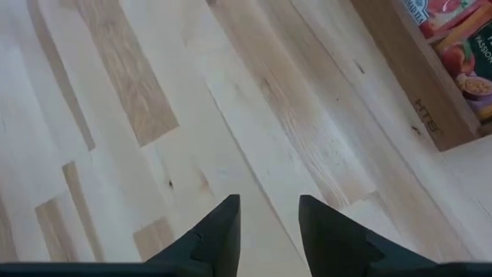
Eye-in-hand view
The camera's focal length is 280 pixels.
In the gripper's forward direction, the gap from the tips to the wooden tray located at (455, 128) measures 11 cm.
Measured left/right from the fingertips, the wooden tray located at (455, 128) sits 15 cm right.
